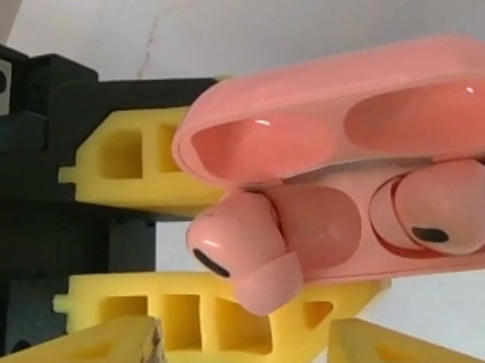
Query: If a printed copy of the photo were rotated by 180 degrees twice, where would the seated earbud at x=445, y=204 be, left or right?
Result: right
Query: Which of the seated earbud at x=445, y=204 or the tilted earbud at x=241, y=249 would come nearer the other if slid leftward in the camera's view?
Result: the seated earbud
